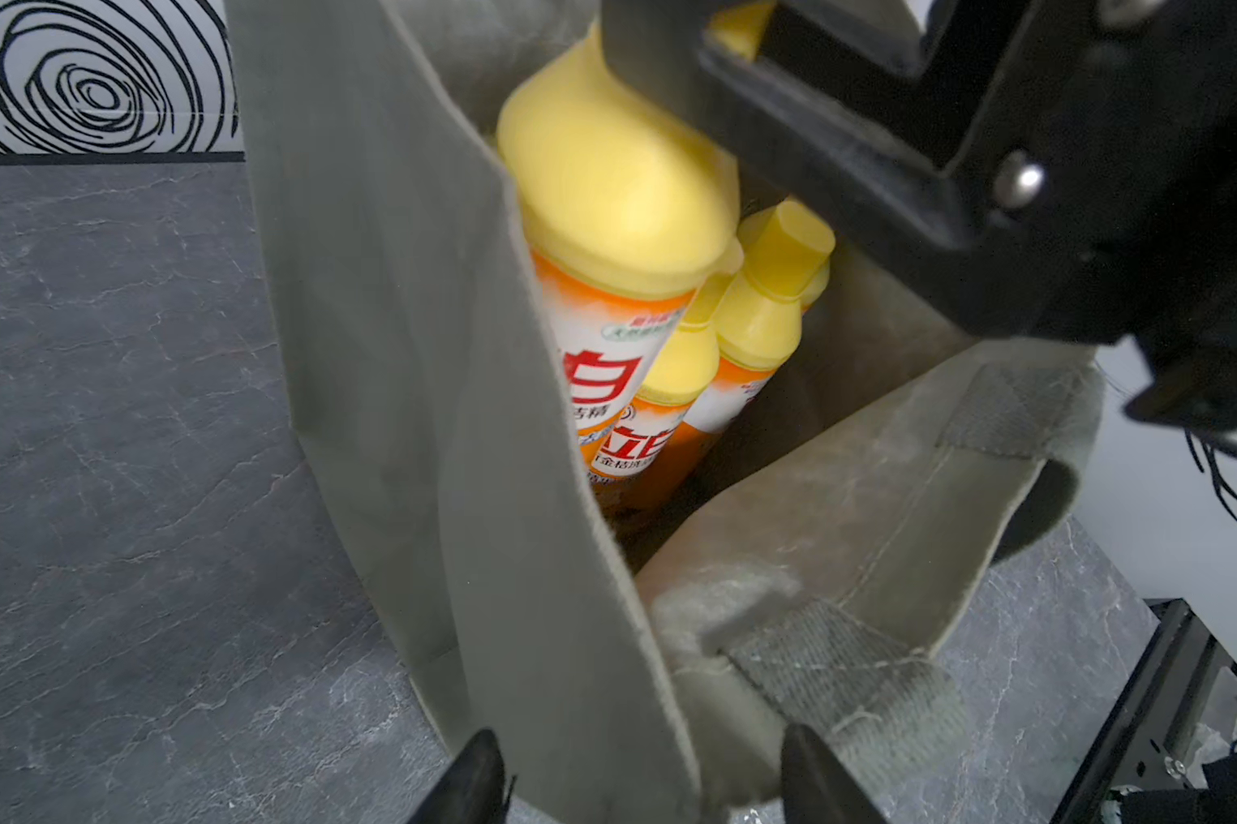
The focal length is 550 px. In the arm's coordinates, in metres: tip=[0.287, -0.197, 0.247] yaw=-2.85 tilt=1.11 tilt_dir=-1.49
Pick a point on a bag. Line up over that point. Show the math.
Bag: at (898, 463)
Going straight down, the gripper lands at: (467, 803)
Error right in the image ~ 0.094 m
Error up in the image ~ 0.080 m
Image right, in the arm's axes = (cos(yaw), sin(yaw)) = (cos(-2.85), sin(-2.85)) = (-0.958, -0.287)
Image up, in the arm's axes = (-sin(yaw), cos(yaw)) = (0.287, -0.958)
Move = error right * image right + error up * image up = 0.094 * (-0.958, -0.287) + 0.080 * (0.287, -0.958) = (-0.067, -0.104) m
Goal = tip + move = (0.287, -0.197) + (-0.067, -0.104) = (0.220, -0.301) m
Distance to move = sqrt((-0.067)**2 + (-0.104)**2) = 0.124 m
Lined up to begin with (within 0.02 m)? 0.124 >= 0.02, so no
